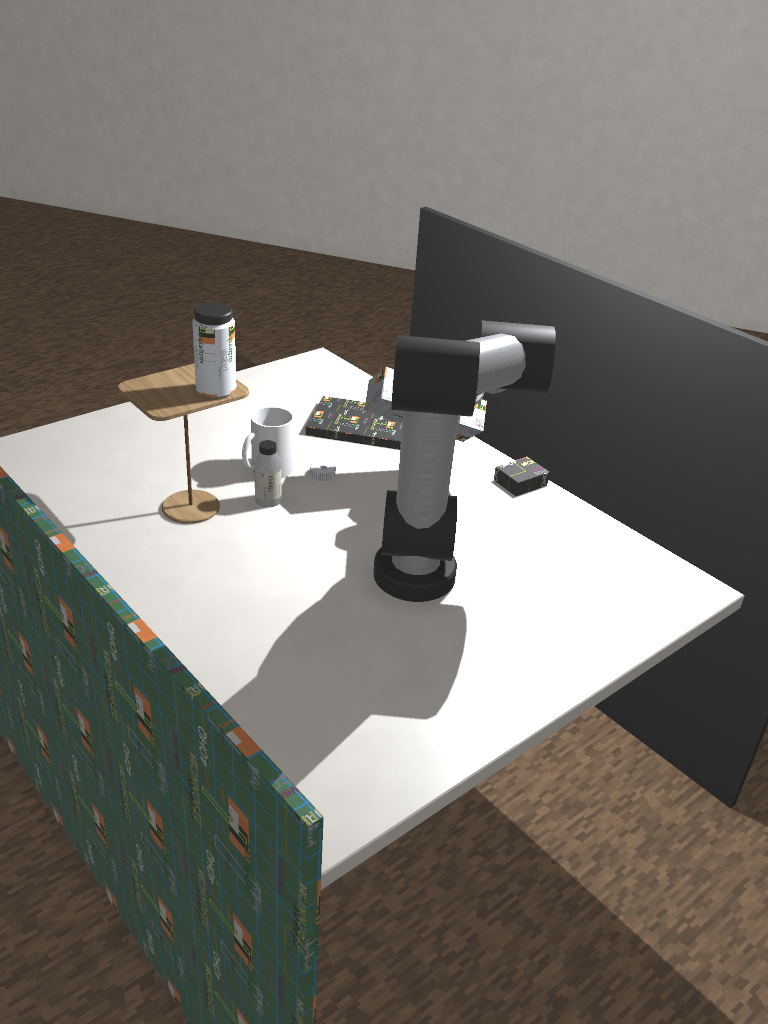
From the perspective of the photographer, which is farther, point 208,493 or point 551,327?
point 208,493

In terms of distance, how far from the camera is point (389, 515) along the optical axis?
4.804ft

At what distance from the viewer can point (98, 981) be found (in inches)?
68.46

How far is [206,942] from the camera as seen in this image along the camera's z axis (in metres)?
1.447

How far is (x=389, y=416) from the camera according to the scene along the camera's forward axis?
172.9 centimetres

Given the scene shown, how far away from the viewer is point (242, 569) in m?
1.560

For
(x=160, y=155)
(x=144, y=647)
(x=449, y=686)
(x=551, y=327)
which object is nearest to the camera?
(x=144, y=647)

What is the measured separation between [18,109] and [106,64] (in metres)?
0.643

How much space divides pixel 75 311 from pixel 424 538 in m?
3.235

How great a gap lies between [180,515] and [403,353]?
0.589 m

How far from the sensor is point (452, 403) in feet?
4.191

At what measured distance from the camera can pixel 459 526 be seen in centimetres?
170.1

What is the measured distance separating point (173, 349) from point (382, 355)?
34.05 inches

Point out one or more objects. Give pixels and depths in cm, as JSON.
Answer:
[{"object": "jar", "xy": [214, 349], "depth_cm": 148.8}, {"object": "bottle", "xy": [267, 475], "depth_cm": 167.6}]

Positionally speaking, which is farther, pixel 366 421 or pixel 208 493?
pixel 366 421

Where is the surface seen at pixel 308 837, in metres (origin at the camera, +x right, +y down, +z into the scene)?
(-0.080, 0.345, 1.021)

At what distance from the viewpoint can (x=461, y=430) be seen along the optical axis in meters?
1.747

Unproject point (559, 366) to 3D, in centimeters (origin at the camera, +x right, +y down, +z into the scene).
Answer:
(38.8, -32.1, 212.5)
